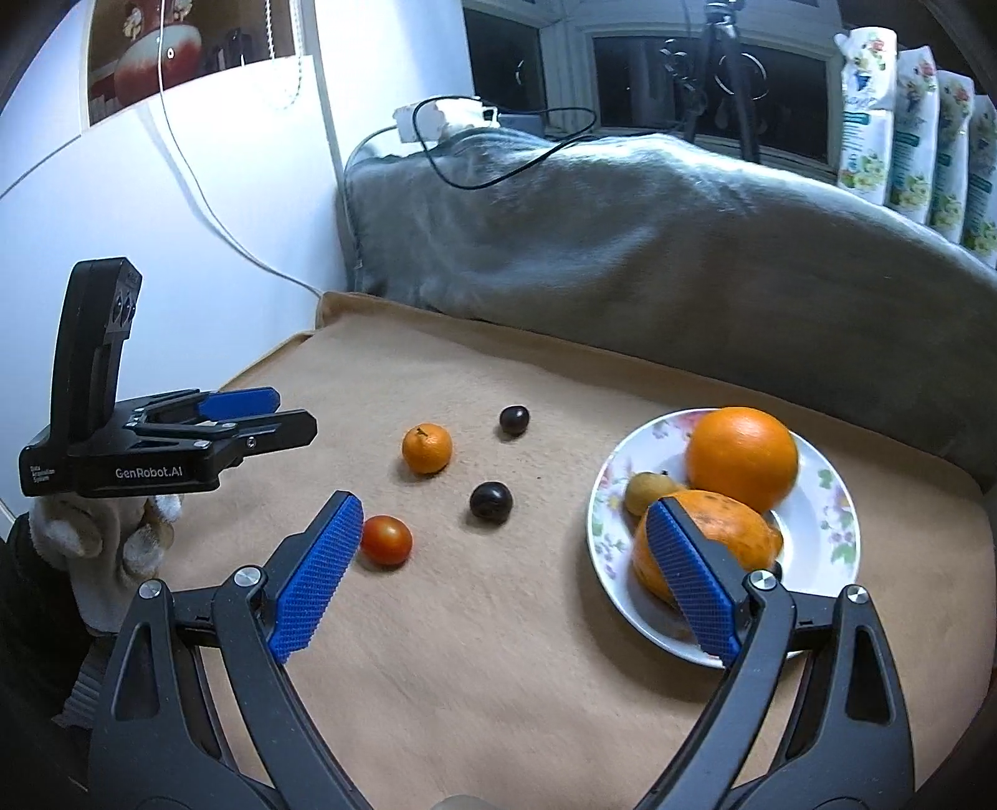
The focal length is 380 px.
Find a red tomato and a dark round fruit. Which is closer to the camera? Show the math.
Red tomato: pixel (386, 541), depth ≈ 20.9 cm
Dark round fruit: pixel (490, 499), depth ≈ 23.0 cm
Compare the depths: 20.9 < 23.0
Closer to the camera: red tomato
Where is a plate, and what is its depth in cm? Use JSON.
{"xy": [815, 518], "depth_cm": 17.5}
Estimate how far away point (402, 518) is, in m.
0.247
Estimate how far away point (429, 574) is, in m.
0.212
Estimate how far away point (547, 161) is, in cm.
27.1
